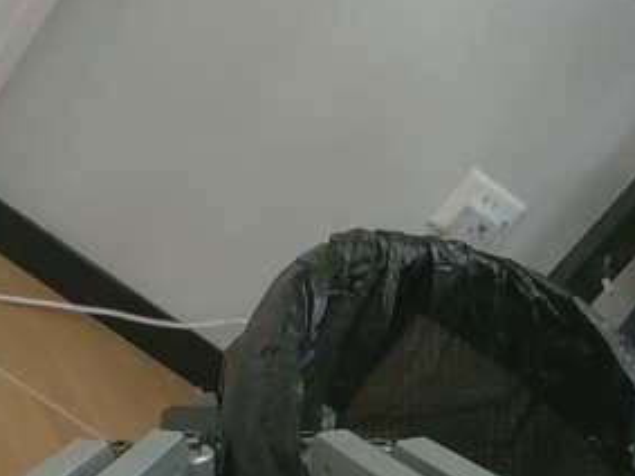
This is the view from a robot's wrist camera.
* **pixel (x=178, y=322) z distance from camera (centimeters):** 113
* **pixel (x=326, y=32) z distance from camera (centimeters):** 103
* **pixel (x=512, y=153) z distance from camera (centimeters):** 109
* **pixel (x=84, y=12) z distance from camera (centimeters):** 100
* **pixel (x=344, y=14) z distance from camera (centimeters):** 103
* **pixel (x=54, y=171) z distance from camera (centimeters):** 106
